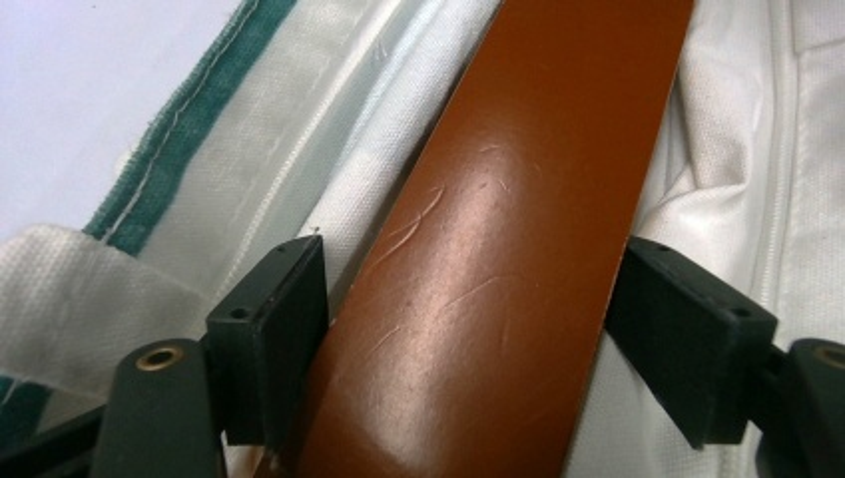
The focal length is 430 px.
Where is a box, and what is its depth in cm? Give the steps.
Pixel: (479, 247)
Endpoints: (393, 211), (614, 272)
Size in pixels = √((614 − 393)² + (272 − 211)²) = 229 px
Physical size ≈ 4.6 cm
Depth = focal length × physical size ÷ size in pixels = 430 × 4.6 ÷ 229 = 8.6 cm
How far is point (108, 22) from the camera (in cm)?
21.3
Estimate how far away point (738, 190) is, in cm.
12.3
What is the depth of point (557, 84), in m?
0.09
